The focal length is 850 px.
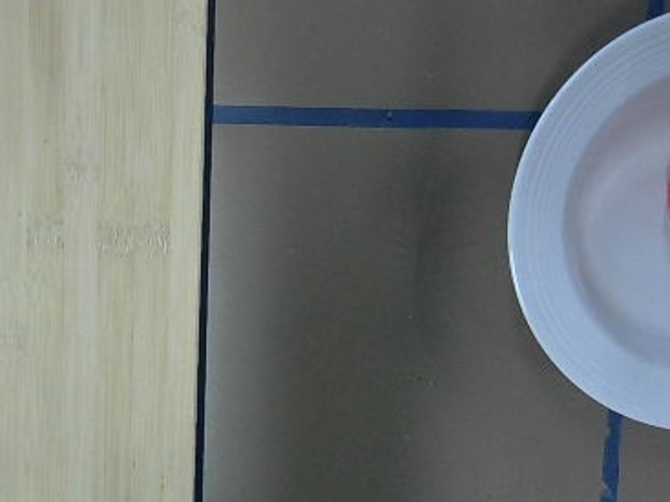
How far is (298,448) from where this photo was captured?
19.20 inches

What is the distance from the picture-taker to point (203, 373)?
1.560ft

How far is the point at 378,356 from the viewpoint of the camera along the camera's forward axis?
19.06 inches

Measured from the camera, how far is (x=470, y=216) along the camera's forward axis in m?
0.478

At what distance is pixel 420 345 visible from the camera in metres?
0.486

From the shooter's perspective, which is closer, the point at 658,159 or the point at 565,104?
the point at 565,104

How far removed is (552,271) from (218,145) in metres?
0.189

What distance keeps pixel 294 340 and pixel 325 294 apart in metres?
0.031

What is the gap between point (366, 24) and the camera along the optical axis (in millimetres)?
454

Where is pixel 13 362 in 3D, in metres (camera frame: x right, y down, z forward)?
(-0.178, 0.062, 0.455)

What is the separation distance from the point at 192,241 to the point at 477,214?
158 millimetres

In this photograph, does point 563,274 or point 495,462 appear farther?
point 495,462

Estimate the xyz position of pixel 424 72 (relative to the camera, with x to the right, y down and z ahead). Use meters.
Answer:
(0.048, -0.096, 0.462)

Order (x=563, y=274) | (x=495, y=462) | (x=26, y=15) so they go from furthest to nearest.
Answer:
(x=495, y=462)
(x=563, y=274)
(x=26, y=15)

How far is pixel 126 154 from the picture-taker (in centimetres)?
44.4

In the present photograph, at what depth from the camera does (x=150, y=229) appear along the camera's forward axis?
0.451 metres

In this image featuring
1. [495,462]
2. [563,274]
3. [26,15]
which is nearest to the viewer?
[26,15]

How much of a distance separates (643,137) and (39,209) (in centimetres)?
32.4

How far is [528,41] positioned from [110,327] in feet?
0.900

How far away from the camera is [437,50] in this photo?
46.0 cm

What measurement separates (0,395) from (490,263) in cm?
28.3

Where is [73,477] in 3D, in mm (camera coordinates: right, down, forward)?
(-147, 128, 468)

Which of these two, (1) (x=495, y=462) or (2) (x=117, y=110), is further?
(1) (x=495, y=462)
